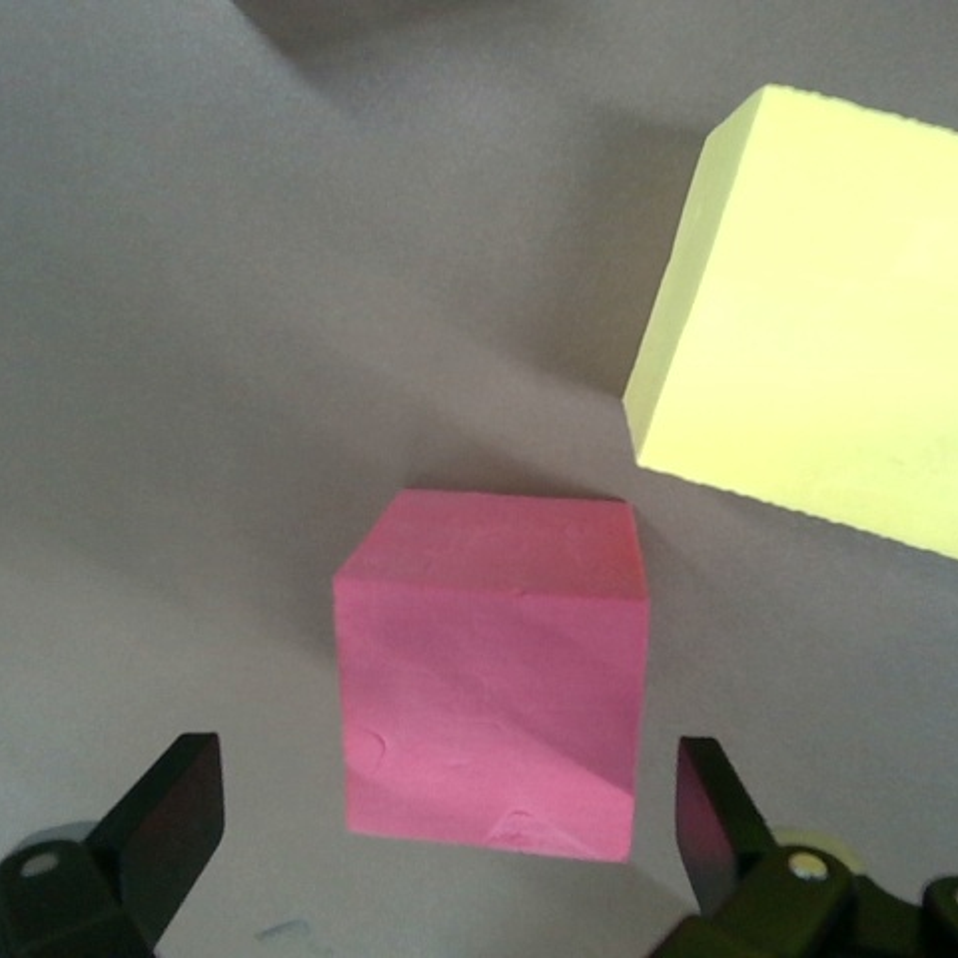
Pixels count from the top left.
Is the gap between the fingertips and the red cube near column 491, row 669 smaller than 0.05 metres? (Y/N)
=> Y.
